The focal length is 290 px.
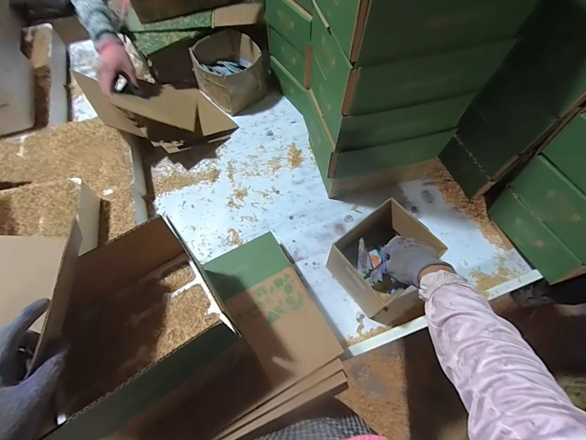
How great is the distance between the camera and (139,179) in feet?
2.326

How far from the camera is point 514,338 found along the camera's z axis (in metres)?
0.313

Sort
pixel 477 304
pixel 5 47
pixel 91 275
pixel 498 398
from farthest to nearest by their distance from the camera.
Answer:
pixel 5 47
pixel 91 275
pixel 477 304
pixel 498 398

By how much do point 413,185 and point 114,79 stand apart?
2.436ft

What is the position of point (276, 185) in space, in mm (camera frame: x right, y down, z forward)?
(-42, -88, 741)

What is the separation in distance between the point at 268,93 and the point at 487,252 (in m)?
0.729

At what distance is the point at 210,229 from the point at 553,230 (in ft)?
2.259

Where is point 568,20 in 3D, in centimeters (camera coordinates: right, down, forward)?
(39.3, -28.5, 41.8)

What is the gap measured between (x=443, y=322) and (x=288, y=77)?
70.5 centimetres

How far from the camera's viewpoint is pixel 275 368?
1.548 feet

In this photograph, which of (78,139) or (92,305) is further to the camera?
(78,139)

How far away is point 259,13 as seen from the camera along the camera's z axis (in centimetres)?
79.9

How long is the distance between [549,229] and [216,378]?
0.644 m

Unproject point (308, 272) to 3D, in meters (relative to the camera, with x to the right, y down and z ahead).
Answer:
(0.033, 0.113, 0.636)

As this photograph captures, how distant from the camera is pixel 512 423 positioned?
26.0 centimetres

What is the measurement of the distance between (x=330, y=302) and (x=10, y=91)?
33.92 inches

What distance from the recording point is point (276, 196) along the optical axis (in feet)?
2.378

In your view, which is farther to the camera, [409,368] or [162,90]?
[409,368]

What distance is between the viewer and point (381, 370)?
126.2cm

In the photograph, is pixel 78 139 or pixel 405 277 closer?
pixel 405 277

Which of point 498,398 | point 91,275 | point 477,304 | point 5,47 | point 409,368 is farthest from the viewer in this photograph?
point 409,368

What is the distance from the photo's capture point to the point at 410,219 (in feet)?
1.853

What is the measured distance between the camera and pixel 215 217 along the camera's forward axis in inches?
27.54
